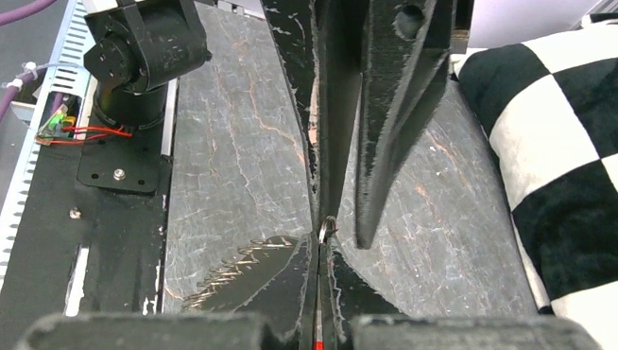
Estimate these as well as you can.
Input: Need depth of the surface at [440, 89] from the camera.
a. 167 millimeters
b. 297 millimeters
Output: a
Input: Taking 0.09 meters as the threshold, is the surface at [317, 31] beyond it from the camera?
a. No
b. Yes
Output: b
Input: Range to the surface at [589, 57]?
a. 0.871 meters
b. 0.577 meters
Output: b
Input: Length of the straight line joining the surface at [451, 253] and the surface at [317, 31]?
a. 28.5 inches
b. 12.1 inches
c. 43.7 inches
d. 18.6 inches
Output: d
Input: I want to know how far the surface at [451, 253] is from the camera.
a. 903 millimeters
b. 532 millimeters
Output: b
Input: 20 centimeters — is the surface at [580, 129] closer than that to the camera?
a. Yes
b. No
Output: b
